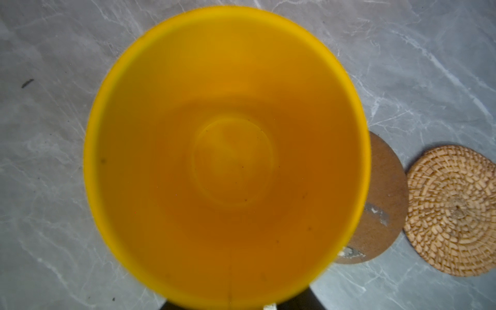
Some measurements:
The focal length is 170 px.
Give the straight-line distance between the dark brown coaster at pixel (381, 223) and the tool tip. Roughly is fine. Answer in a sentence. The fingertips are 0.13 meters from the dark brown coaster at pixel (381, 223).
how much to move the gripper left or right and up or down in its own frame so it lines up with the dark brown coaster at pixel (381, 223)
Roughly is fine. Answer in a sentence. Move the gripper 0.12 meters to the right and 0.03 meters down.
